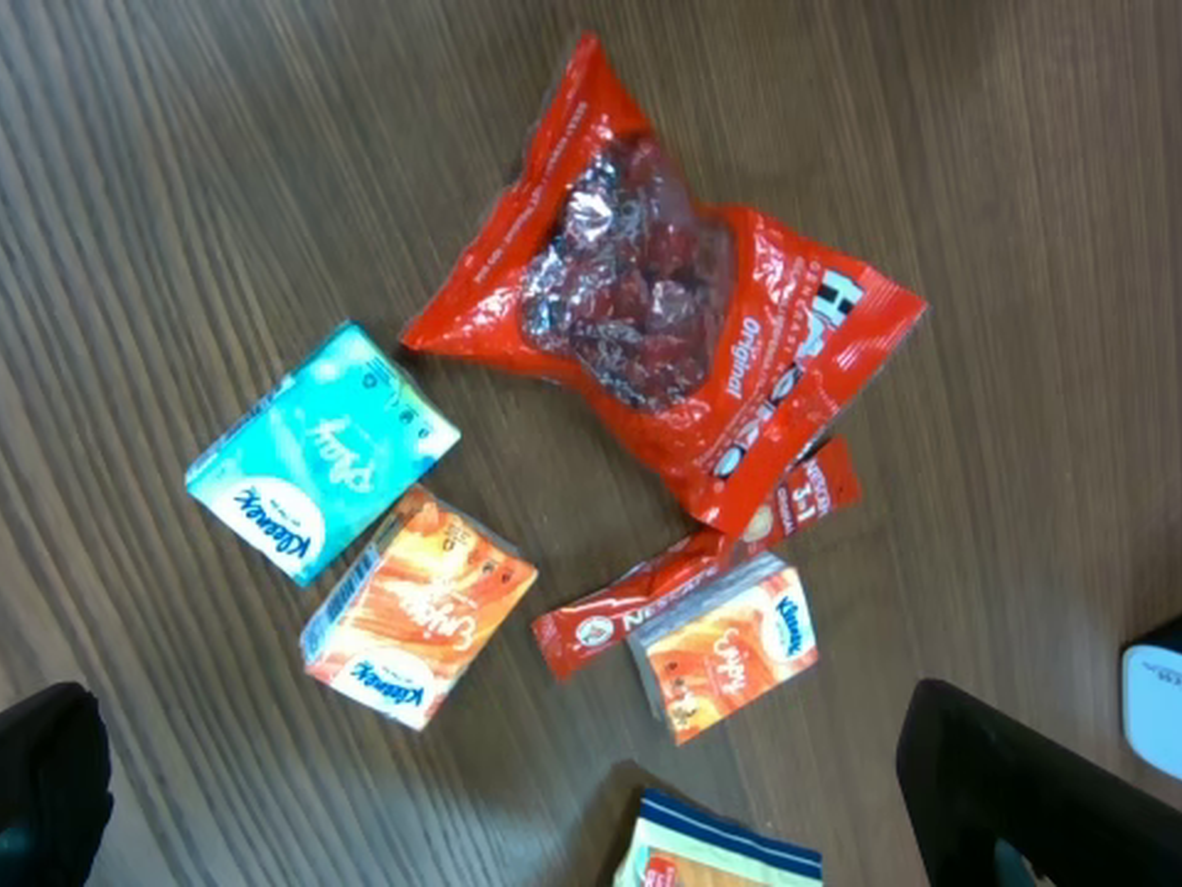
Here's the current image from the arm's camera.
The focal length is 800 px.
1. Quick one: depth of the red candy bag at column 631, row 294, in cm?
26.3
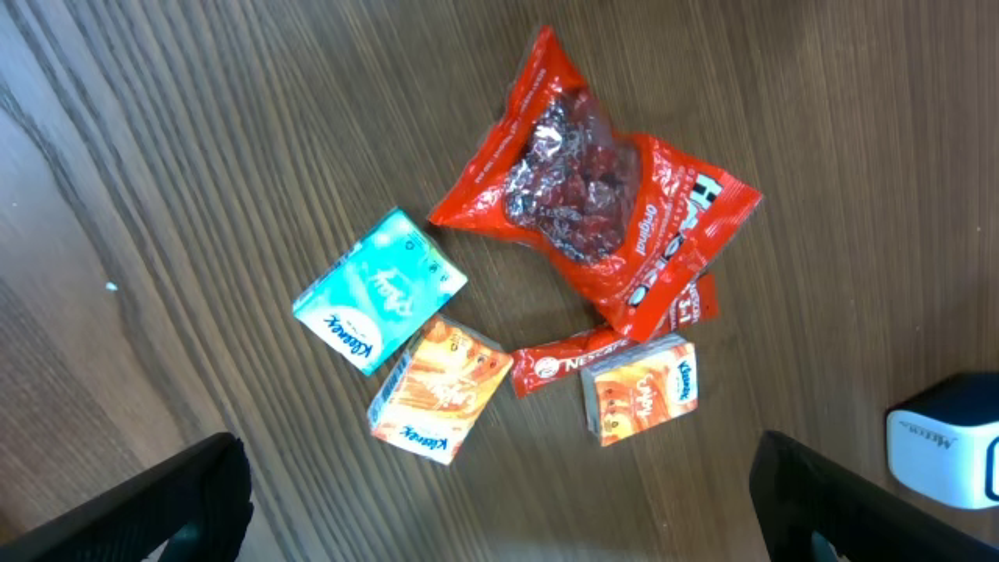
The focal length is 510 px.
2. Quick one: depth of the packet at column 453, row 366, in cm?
27.5
